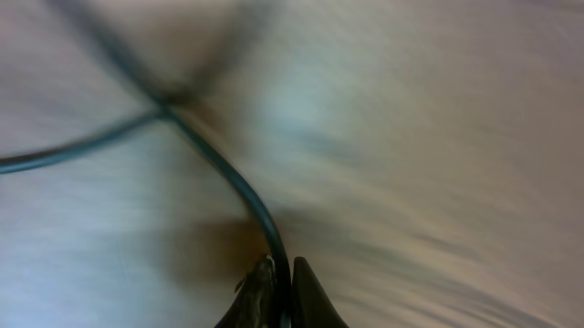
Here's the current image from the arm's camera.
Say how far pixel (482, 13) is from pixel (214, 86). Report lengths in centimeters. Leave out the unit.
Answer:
10.7
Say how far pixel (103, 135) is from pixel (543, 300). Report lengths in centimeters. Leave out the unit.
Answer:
21.4
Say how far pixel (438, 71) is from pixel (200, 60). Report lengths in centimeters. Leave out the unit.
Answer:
8.8
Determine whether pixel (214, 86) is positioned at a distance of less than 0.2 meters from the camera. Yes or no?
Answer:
yes
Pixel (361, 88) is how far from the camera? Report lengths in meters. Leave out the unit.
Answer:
0.106
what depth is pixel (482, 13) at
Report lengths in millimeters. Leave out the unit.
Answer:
114
